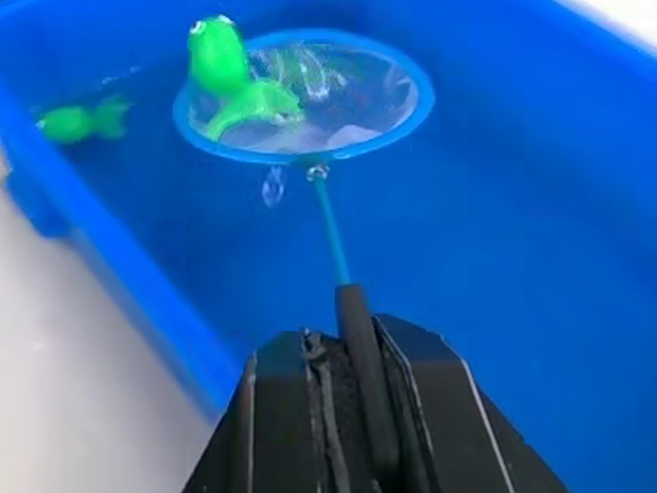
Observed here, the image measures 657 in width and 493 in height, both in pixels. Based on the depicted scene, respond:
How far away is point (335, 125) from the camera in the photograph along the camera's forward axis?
210 millimetres

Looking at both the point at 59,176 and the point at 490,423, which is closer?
the point at 490,423

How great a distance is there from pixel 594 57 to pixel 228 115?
0.13m

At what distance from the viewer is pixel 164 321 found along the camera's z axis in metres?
0.17

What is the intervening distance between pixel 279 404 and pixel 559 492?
2.7 centimetres

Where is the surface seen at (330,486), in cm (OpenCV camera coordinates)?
(0.0, 2.2, 6.1)

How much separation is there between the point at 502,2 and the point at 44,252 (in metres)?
0.20

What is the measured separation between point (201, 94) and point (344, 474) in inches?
6.69

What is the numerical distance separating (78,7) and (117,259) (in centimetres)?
12.7

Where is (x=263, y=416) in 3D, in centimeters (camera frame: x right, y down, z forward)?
(-0.6, 1.6, 6.6)

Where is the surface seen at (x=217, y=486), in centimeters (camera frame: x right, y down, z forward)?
(-1.0, 2.2, 6.1)

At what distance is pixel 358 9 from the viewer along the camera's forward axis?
1.046 ft

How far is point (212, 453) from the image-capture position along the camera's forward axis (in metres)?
0.07

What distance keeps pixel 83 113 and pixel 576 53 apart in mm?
190

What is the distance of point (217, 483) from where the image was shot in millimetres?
62

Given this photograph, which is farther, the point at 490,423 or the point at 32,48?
the point at 32,48

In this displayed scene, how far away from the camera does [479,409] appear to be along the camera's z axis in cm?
6.8

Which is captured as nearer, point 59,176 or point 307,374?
point 307,374

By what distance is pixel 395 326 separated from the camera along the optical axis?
3.31 inches

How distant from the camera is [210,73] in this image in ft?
0.70

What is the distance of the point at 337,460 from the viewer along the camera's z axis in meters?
0.06
